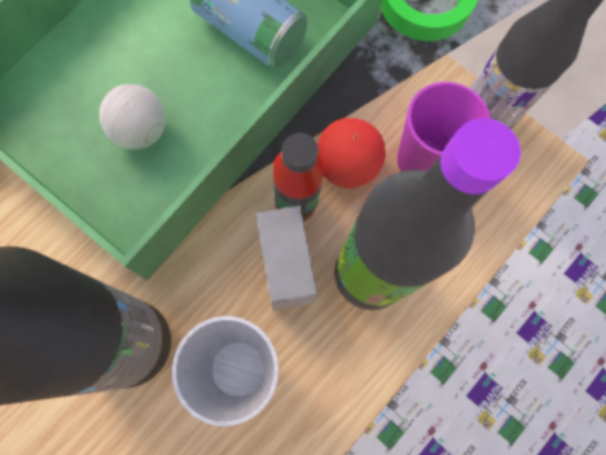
Prompt: How far apart are the can @ (247, 12) and the bottle @ (298, 175) in real space, point to point? (Unit: meters)
Response: 0.214 m or so.

Prompt: What's the camera's distance to the bottle @ (298, 175)? (Unit: meters)
Response: About 0.418 m.

Prompt: What's the depth of the can @ (247, 12) in this frame? (Unit: meters)
Response: 0.519 m or so.

Prompt: Which object, point (399, 1) or point (297, 223), has more distance to the camera?
Response: Point (399, 1) is the more distant one.

